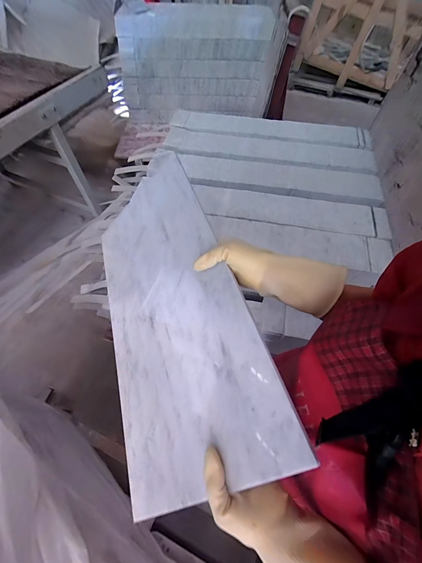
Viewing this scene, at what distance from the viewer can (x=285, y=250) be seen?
97.2 centimetres

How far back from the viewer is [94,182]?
2364mm

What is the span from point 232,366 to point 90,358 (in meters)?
1.160

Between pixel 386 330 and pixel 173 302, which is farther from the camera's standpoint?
pixel 173 302

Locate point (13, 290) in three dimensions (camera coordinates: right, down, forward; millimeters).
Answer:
(-1302, 59, 1697)

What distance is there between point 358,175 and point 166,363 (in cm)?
133.7

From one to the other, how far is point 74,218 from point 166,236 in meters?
1.783

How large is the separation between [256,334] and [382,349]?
144 millimetres

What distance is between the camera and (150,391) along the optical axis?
0.434 metres

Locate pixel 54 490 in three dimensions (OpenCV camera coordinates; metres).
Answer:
(-0.331, 0.442, 0.545)

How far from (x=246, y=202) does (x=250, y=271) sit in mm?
762

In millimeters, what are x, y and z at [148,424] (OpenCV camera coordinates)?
(-101, 231, 416)

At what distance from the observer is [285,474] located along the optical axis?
26.9cm

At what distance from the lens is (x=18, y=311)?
5.034 ft

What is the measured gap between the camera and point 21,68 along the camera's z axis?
5.813ft

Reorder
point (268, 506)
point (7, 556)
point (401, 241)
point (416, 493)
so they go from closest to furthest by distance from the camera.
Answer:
point (416, 493) → point (268, 506) → point (7, 556) → point (401, 241)

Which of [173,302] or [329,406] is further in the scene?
[173,302]

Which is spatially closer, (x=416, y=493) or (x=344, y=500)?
(x=416, y=493)

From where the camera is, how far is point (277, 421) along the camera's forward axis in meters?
0.290

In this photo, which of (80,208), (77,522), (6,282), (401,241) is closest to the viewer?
(77,522)

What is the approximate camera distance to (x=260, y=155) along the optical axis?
4.981 ft

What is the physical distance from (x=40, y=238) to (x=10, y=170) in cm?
83.2

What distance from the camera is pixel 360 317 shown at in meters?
0.270
